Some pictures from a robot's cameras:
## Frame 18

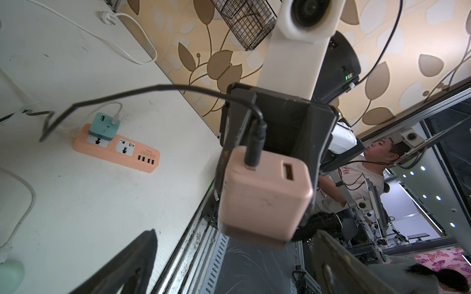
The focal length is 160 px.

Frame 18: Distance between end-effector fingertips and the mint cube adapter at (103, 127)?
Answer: 13.7 inches.
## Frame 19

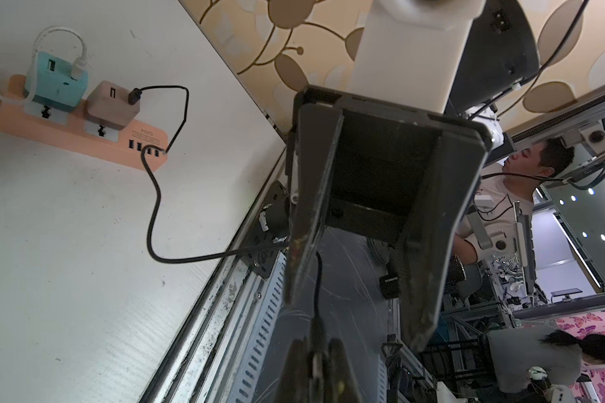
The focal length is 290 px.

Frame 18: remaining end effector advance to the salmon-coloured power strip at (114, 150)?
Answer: 9.7 inches.
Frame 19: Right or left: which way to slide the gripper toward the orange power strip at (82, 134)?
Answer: Left.
